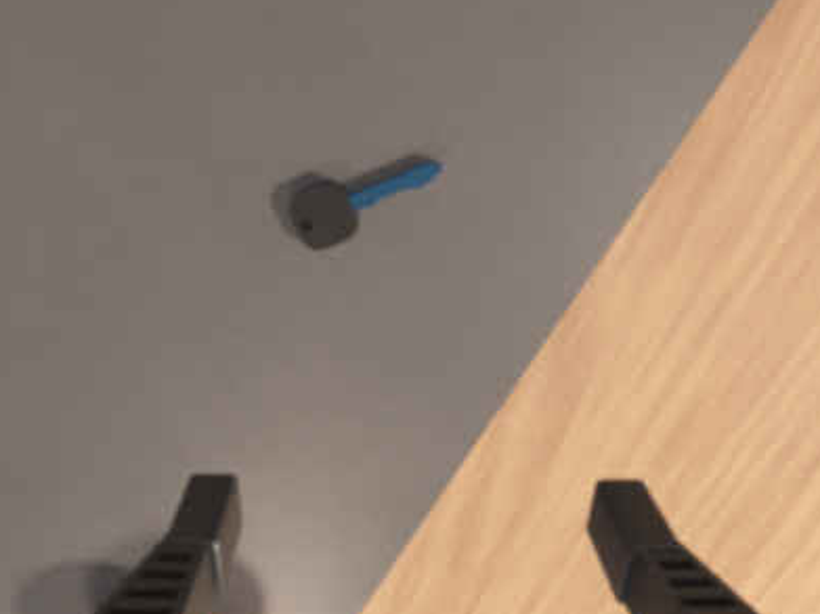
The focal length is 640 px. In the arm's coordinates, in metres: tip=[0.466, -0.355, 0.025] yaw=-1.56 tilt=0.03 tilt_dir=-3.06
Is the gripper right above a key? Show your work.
Key: at (342, 206)
Going straight down, the gripper lands at: (398, 306)
Gap right in the image ≈ -0.020 m
Gap up in the image ≈ 0.037 m
Image right, in the arm's axes = (cos(yaw), sin(yaw)) = (cos(-1.56), sin(-1.56)) = (0.011, -1.000)
Image up, in the arm's axes = (-sin(yaw), cos(yaw)) = (1.000, 0.011)
Move = gap right × image right + gap up × image up = -0.020 × (0.011, -1.000) + 0.037 × (1.000, 0.011) = (0.037, 0.020) m
Goal = tip + move = (0.466, -0.355) + (0.037, 0.020) = (0.503, -0.335) m
Length of the move = √(0.037² + 0.020²) = 0.042 m
Lined up (within 0.02 m)? 0.042 ≥ 0.02, so no
